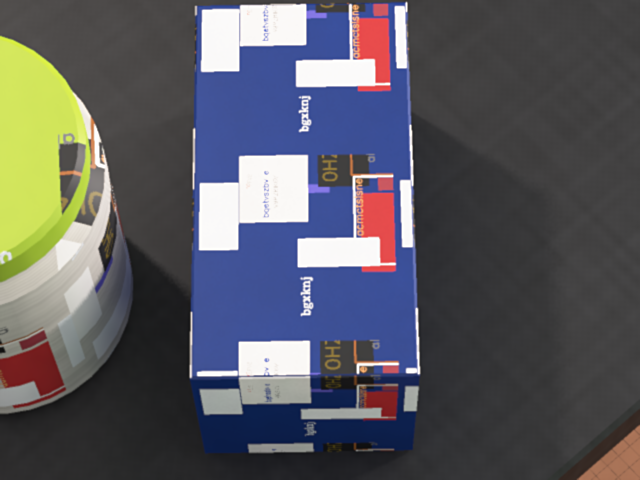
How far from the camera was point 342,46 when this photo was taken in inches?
25.45

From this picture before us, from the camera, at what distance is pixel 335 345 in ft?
1.99

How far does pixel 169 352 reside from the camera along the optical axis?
68.1 cm

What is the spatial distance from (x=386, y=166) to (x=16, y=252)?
0.400 ft

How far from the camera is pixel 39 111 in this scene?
23.27 inches

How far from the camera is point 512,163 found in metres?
0.71

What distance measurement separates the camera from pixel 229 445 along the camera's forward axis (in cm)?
65.9

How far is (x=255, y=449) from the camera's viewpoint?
0.66 m

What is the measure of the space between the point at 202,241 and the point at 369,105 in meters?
0.07

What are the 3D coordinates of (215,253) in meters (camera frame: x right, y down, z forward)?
(-0.032, 0.004, 0.618)

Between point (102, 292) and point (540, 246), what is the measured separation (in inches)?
6.12

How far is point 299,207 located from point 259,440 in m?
0.08

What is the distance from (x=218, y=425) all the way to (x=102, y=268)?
0.205 ft

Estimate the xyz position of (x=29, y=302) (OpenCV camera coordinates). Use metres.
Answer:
(-0.085, 0.018, 0.596)

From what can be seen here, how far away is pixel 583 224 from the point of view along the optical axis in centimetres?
69.8

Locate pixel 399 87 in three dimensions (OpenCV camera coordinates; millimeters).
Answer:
(25, -48, 640)

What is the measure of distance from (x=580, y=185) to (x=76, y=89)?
18.0 centimetres

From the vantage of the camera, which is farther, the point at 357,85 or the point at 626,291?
the point at 626,291

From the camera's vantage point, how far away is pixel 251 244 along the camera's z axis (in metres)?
0.62

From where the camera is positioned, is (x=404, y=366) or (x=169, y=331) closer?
(x=404, y=366)

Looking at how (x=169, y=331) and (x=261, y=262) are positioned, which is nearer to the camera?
(x=261, y=262)
